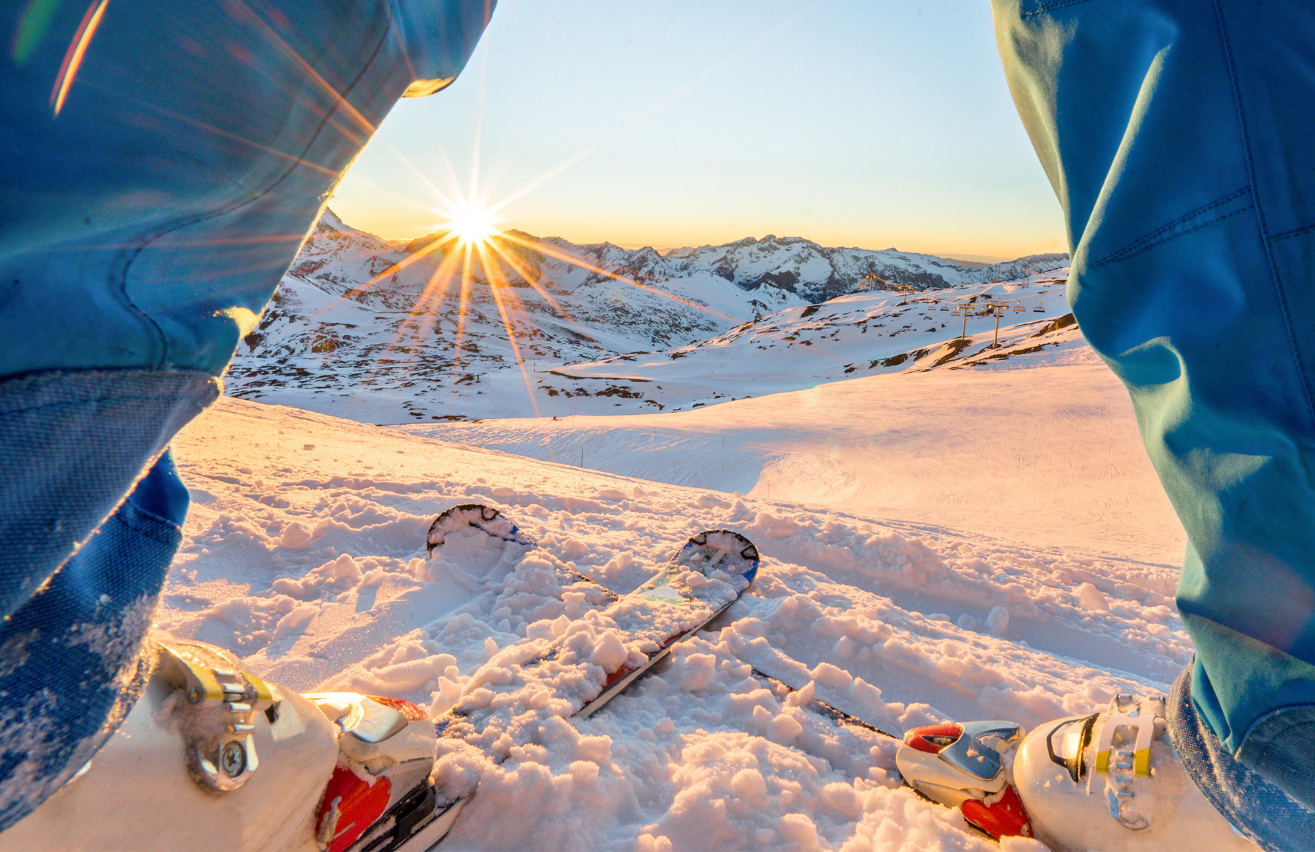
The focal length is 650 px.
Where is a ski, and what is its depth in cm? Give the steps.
Pixel: (476, 520)
Endpoints: (429, 526), (536, 544)
Apparent span = sqrt((536 - 429)^2 + (544 - 526)^2) = 109 px
Real span: about 12.0 cm
Distance from the camera = focal length * real span / apparent span = 650 * 12.0 / 109 = 71.6 cm
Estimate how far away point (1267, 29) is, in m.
0.279
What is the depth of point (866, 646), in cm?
60.9
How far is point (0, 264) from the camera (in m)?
0.232
